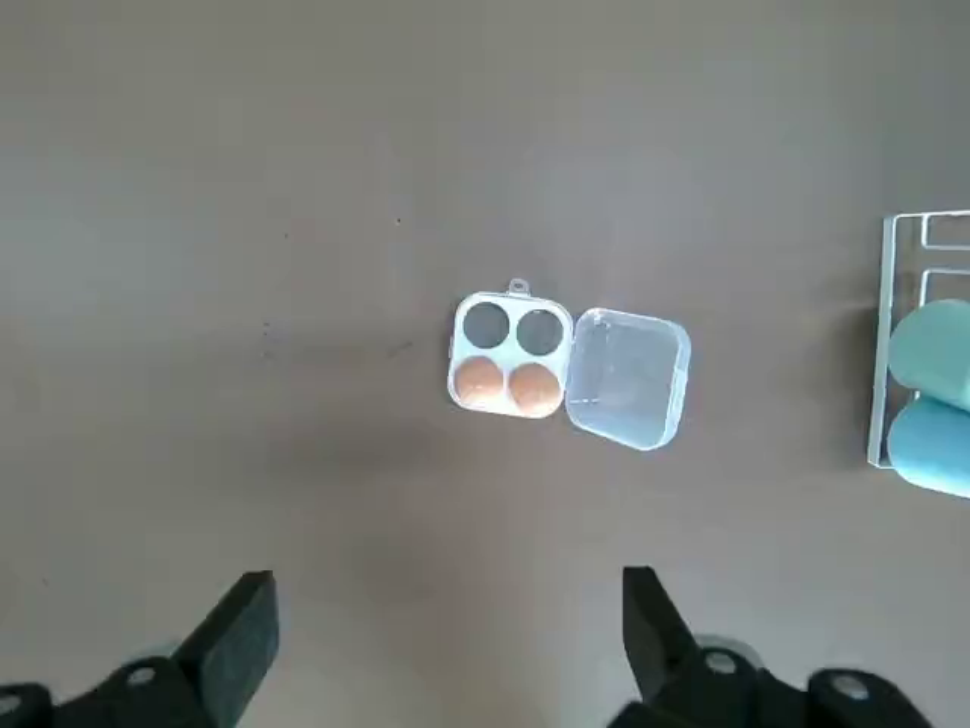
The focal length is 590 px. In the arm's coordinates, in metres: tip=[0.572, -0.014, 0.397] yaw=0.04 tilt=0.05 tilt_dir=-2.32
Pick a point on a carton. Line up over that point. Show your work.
Carton: at (511, 352)
Where the gripper would land: (493, 368)
Gap right in the image ≈ 0.016 m
Gap up in the image ≈ 0.012 m
Image right, in the arm's axes = (cos(yaw), sin(yaw)) = (cos(0.04), sin(0.04)) = (0.999, 0.040)
Image up, in the arm's axes = (-sin(yaw), cos(yaw)) = (-0.040, 0.999)
Move = gap right · image right + gap up · image up = 0.016 · (0.999, 0.040) + 0.012 · (-0.040, 0.999) = (0.016, 0.013) m
New position = tip + move = (0.572, -0.014) + (0.016, 0.013) = (0.588, -0.001) m
Distance to move = √(0.016² + 0.013²) = 0.021 m
Already lined up (within 0.02 m)? 0.021 ≥ 0.02, so no
